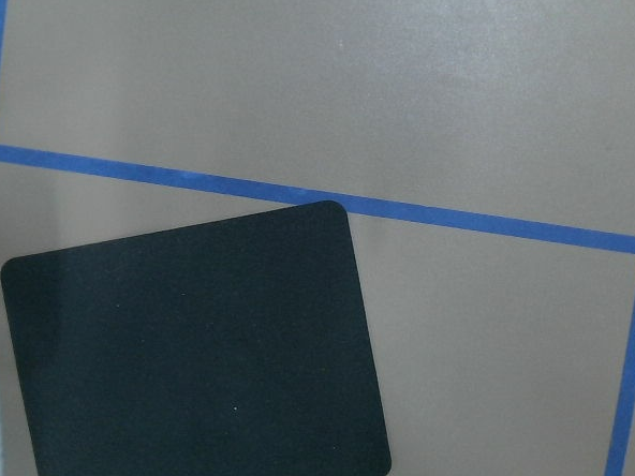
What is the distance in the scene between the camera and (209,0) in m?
0.286

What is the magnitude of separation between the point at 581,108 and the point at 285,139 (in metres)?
0.169

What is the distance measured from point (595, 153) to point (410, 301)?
0.134 meters

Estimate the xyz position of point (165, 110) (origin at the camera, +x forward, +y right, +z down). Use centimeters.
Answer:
(28.8, -8.9, -7.4)

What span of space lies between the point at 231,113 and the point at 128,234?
0.307ft

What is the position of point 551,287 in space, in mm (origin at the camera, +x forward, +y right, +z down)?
(283, 134, 29)

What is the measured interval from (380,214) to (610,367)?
0.518ft

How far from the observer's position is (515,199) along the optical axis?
28.2 cm

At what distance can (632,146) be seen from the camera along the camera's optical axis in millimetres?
279

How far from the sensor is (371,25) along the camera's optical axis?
0.927 ft

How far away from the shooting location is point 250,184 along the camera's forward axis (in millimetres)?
288

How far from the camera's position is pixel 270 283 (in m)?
0.288

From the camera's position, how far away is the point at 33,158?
0.292 meters

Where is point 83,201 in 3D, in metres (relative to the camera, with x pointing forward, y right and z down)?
(0.292, -0.138, -0.022)

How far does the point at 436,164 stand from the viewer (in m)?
0.284

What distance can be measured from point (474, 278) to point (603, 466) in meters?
0.132

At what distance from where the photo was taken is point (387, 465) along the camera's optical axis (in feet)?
0.945

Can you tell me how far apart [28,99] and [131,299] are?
134 millimetres
